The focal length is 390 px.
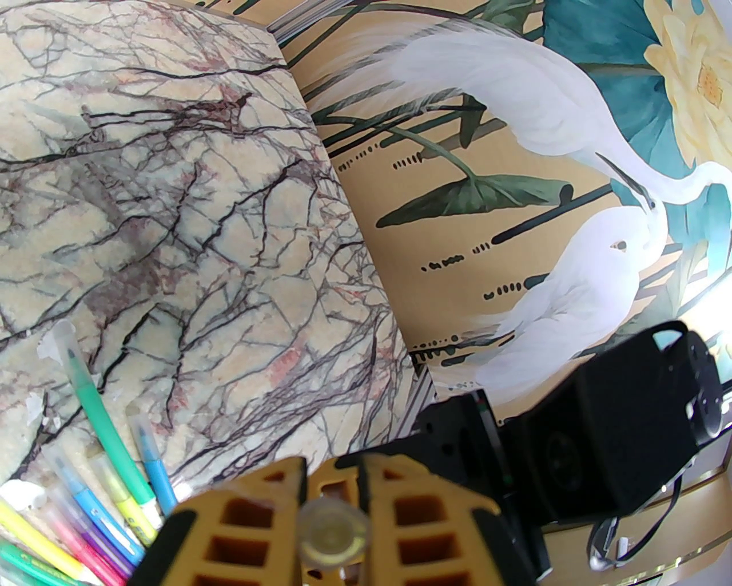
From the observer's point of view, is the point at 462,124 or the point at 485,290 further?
the point at 485,290

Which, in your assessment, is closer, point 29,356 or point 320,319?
point 29,356

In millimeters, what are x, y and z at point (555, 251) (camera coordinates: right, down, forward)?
(383, -51, 572)

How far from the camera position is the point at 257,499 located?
66mm

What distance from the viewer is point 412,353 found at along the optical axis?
0.745m

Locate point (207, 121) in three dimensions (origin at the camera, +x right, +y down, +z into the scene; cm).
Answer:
(-14.2, -18.1, 39.1)

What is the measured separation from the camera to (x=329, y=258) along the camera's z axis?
20.85 inches

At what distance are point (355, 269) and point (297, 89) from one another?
328 mm

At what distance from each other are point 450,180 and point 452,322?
0.857 ft

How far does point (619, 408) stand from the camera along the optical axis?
6.3 centimetres

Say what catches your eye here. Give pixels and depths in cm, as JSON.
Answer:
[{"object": "green pen", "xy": [108, 435], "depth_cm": 20.4}, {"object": "round whitish pen cap", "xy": [334, 534], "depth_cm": 5.5}]

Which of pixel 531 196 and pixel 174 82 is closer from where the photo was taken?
pixel 174 82

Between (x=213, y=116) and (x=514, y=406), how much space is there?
0.741m

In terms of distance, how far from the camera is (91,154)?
257 mm

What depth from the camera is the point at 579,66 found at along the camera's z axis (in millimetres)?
448

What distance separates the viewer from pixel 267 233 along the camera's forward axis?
43.4 centimetres

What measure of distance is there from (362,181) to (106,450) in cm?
59.6

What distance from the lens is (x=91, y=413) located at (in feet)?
0.656
